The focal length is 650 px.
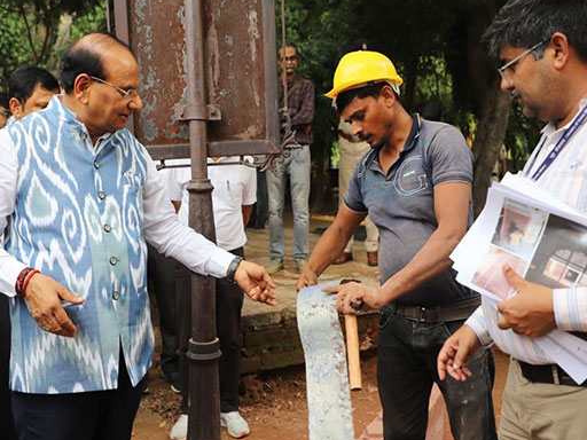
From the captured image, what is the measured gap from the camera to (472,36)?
9.78 metres

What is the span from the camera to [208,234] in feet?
10.9

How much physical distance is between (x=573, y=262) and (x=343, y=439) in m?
1.22

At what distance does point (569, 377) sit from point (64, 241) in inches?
65.0

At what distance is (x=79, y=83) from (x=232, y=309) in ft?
8.44

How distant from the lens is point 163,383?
17.7ft

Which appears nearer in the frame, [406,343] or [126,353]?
[126,353]

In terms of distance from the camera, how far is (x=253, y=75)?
10.9ft

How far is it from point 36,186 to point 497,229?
4.96 feet

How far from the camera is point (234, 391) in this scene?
15.5 ft

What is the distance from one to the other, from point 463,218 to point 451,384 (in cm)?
74

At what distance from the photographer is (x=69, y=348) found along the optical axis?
2.21m

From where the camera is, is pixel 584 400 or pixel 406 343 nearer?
pixel 584 400

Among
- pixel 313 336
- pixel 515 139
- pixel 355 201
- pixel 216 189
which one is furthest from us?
pixel 515 139

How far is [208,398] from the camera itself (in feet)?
11.3

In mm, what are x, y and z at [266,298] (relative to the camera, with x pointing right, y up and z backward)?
(-116, -338, -2803)

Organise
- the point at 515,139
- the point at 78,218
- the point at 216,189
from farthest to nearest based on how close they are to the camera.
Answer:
the point at 515,139 → the point at 216,189 → the point at 78,218

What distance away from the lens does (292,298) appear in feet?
18.9

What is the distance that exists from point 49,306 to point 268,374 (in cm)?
381

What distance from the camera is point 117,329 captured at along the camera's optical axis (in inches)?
90.2

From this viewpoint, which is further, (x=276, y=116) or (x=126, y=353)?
(x=276, y=116)

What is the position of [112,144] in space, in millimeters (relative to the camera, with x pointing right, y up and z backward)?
(-679, 282, -2434)

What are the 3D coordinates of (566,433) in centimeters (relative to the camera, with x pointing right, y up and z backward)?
(80, -62, -191)
